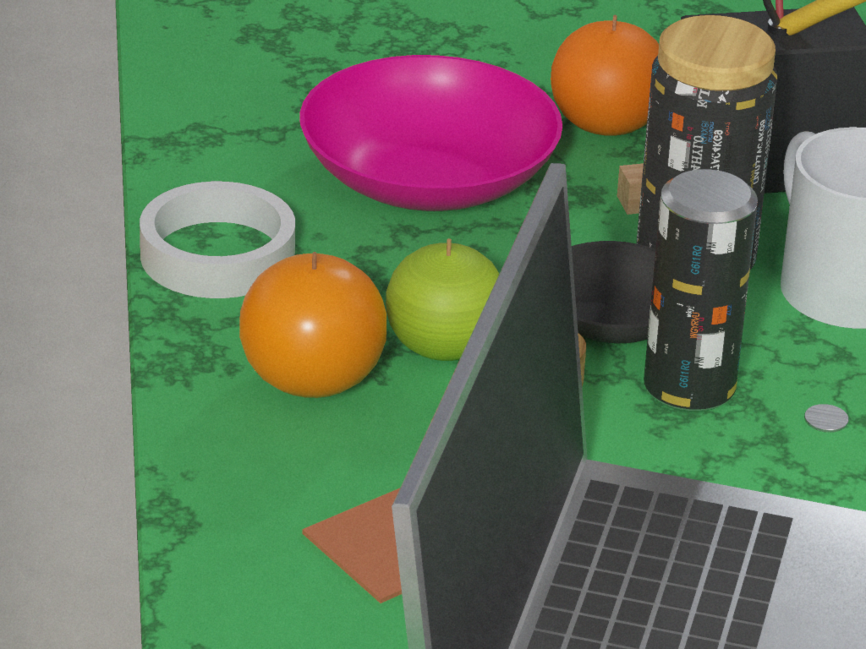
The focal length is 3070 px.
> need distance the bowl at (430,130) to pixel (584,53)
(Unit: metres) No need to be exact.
0.1 m
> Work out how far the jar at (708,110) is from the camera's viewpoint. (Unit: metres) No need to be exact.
1.8 m
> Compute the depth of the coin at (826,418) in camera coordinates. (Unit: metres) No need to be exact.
1.7 m
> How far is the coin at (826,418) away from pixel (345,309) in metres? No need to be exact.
0.3 m
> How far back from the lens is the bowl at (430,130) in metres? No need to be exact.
2.0 m
